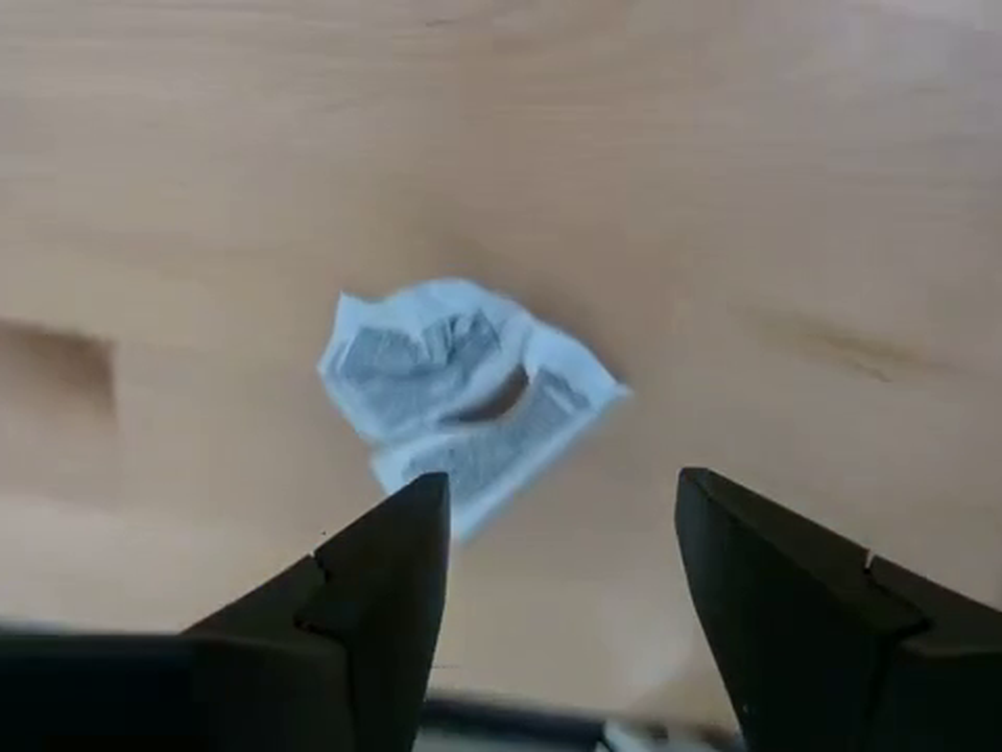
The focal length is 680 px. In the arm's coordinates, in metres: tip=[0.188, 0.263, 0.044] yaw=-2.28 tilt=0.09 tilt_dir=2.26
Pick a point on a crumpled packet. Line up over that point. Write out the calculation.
Crumpled packet: at (458, 393)
Going straight down, the gripper lands at: (548, 373)
Error right in the image ≈ -0.020 m
Error up in the image ≈ -0.006 m
Image right, in the arm's axes = (cos(yaw), sin(yaw)) = (cos(-2.28), sin(-2.28)) = (-0.651, -0.759)
Image up, in the arm's axes = (-sin(yaw), cos(yaw)) = (0.759, -0.651)
Move = error right × image right + error up × image up = -0.020 × (-0.651, -0.759) + (-0.006) × (0.759, -0.651) = (0.008, 0.019) m
New position = tip + move = (0.188, 0.263) + (0.008, 0.019) = (0.196, 0.282) m
Length of the move = √(0.008² + 0.019²) = 0.021 m
Already lined up (within 0.02 m)? 0.021 ≥ 0.02, so no
